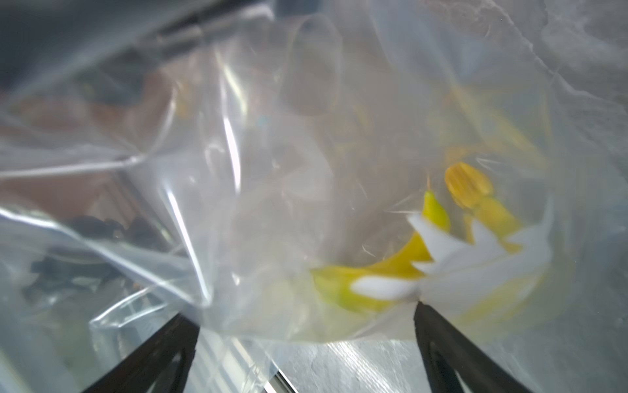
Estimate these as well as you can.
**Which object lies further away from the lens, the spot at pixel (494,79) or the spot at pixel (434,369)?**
The spot at pixel (494,79)

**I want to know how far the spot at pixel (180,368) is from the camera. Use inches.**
3.3 inches

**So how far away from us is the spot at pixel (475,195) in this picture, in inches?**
9.1 inches

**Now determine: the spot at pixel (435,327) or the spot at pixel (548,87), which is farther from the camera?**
The spot at pixel (548,87)

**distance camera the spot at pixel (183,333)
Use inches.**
3.3 inches

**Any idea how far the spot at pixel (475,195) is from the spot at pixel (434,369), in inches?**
8.0 inches

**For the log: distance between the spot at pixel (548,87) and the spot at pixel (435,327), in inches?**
11.6 inches

